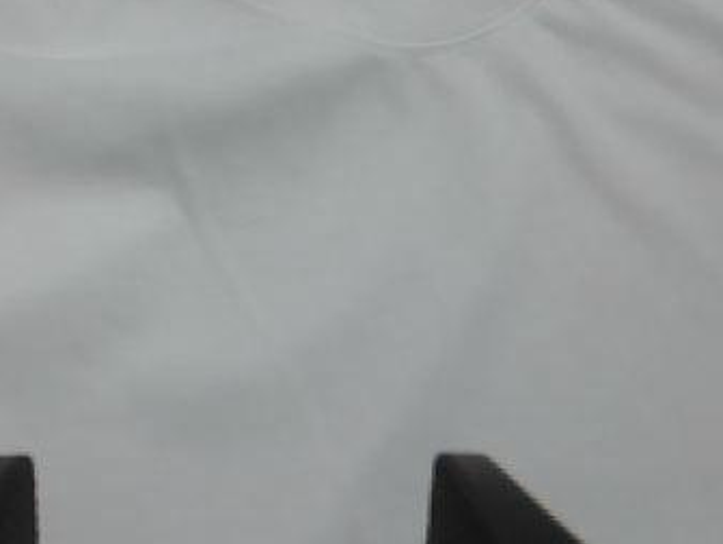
What's the z-distance of the spot at <633, 283> from the camera? Reply in plain English. 34.6cm.
Depth to the spot at <216, 98>, please. Reply in plain English. The depth is 30.3cm.
Is the spot at <175, 117> more than 60cm from where the picture was taken? No.
What distance separates the spot at <618, 314> from the camera? Reply in plain English. It's about 34.0cm away.
Give me the range from the camera to the spot at <555, 303>. Reply in plain English. Close to 33.2cm.
need distance the spot at <618, 314> to the spot at <216, 98>
Reply in plain English. 14.0cm
What's the z-distance of the spot at <512, 350> from the camera? Reply in plain English. I'd estimate 32.1cm.
Say the depth of the spot at <350, 262>. Reply in plain English. Looks like 30.6cm.
